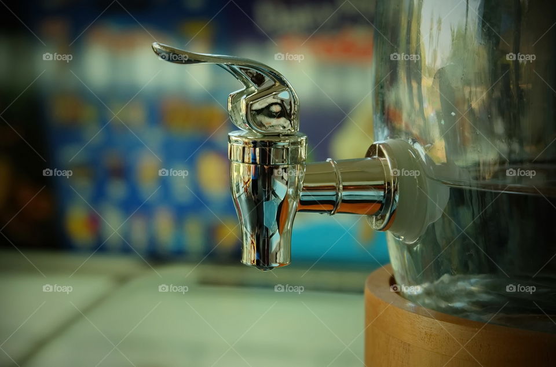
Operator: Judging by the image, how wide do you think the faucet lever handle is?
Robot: 2.0 cm.
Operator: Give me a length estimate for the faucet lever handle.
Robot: 5.0 cm.
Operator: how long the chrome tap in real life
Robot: 10.2 cm.
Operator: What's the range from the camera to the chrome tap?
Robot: 29.5 cm.
